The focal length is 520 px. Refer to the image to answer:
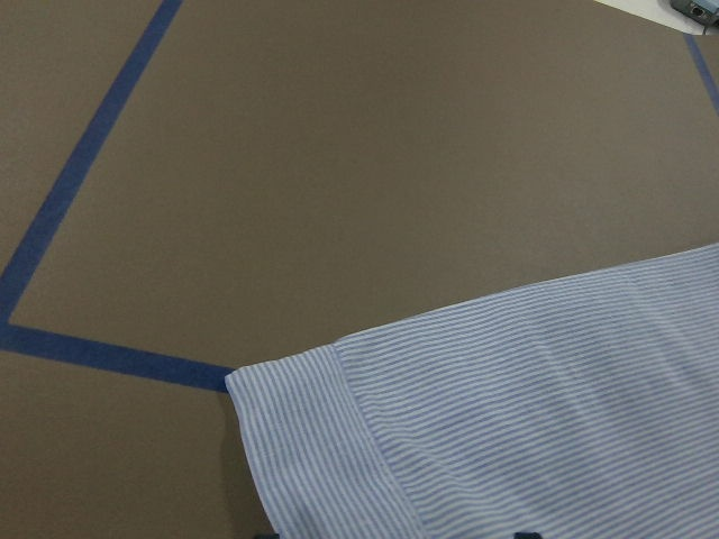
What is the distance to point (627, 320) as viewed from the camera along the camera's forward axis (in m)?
0.259

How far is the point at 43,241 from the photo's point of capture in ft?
0.677

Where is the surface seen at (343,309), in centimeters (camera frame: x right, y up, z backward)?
(-0.7, -1.6, -22.4)

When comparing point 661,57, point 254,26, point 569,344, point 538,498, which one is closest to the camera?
point 538,498

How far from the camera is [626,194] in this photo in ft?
1.040

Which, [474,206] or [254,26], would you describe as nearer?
[474,206]

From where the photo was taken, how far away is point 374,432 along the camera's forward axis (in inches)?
7.58

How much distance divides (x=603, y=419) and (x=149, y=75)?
0.274m

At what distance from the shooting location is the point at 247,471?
0.181 metres

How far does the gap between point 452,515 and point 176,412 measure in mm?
103

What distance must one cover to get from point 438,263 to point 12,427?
0.592 feet

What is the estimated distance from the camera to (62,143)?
0.767 feet

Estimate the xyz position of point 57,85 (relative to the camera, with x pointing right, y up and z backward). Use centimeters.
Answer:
(-14.5, 9.0, -25.1)

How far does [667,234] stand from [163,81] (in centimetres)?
29.5

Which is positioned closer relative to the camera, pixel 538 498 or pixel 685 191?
pixel 538 498

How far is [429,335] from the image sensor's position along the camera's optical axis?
22.6 cm

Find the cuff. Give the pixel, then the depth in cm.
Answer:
(315,449), 18.5 cm

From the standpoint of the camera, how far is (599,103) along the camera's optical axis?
1.196ft
